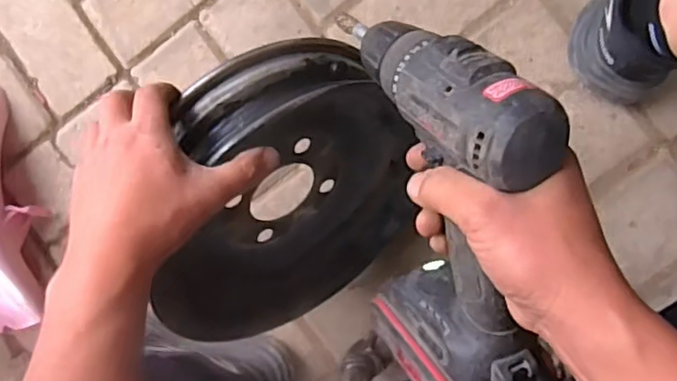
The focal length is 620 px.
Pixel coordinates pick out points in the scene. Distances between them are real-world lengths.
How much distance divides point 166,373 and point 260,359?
125 mm

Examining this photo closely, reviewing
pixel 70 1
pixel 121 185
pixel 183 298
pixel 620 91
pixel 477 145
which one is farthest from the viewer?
pixel 70 1

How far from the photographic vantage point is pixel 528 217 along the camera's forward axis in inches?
11.54

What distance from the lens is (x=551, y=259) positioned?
28.7 centimetres

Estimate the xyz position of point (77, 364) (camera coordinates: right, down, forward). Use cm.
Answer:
(-12.6, 8.3, 30.7)

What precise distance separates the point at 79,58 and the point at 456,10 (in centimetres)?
41.4

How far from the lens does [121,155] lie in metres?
0.367

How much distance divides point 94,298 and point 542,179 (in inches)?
9.04

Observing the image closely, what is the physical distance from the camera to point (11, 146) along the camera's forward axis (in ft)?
2.282

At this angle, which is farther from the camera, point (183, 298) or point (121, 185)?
point (183, 298)

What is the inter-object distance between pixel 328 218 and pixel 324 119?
116mm

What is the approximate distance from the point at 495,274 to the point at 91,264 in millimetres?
208

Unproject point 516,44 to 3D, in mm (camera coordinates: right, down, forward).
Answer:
(177, -146, 610)

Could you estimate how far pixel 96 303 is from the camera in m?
0.320

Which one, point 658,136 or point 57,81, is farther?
point 57,81

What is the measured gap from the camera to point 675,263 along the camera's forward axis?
2.041 feet

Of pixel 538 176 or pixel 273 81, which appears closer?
pixel 538 176

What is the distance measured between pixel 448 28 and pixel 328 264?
26.3 centimetres

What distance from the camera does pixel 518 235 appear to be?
0.292m

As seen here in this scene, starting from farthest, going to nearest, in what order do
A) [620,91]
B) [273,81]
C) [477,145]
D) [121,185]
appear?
[620,91]
[273,81]
[121,185]
[477,145]

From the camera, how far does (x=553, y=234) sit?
290 millimetres

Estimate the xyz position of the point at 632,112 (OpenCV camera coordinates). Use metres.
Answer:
(0.286, -0.078, 0.608)

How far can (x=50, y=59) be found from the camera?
67.7 centimetres
